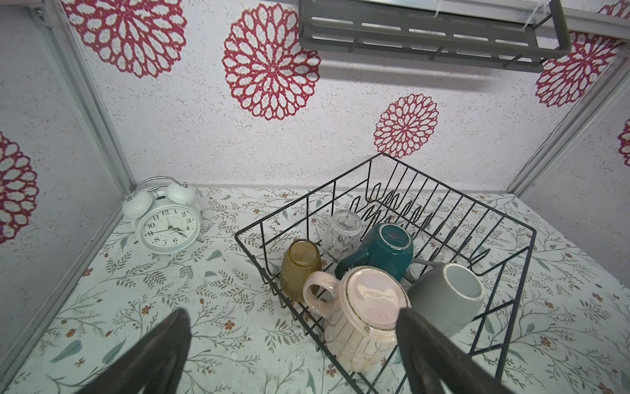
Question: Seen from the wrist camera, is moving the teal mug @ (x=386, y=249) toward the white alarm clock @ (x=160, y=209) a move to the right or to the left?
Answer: left

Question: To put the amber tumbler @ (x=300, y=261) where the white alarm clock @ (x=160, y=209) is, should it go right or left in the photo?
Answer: left

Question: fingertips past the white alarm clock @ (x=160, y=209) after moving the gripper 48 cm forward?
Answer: yes

